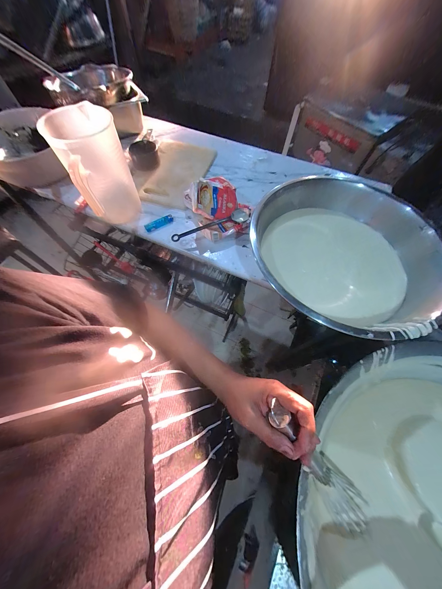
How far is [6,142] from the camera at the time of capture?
516mm

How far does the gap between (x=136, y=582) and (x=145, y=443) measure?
0.073m

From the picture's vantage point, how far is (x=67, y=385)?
0.495ft

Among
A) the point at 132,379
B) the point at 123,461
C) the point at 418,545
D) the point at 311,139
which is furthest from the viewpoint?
the point at 311,139

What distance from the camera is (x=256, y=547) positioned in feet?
1.458

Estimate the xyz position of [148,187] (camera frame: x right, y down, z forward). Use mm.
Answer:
(-213, -313, 569)

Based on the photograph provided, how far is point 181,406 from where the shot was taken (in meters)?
0.212

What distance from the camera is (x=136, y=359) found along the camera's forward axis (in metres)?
0.213

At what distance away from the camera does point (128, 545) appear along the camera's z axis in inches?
5.23

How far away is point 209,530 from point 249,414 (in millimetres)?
99

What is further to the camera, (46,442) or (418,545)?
(418,545)

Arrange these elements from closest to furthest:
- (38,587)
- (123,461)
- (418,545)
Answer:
1. (38,587)
2. (123,461)
3. (418,545)

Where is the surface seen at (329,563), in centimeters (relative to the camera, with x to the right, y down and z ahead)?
(15.8, 39.3, 28.5)

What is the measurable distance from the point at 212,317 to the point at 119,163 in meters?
1.034

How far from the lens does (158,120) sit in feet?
2.662

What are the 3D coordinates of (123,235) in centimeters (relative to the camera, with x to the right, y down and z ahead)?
(-34.4, -20.7, 68.9)

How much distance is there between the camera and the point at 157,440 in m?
0.173

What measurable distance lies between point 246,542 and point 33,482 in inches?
23.65

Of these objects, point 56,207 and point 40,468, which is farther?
point 56,207

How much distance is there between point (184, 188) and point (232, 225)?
0.189m

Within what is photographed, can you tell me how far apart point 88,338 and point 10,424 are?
0.076 meters

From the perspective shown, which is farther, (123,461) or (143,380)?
(143,380)

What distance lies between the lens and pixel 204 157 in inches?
25.00
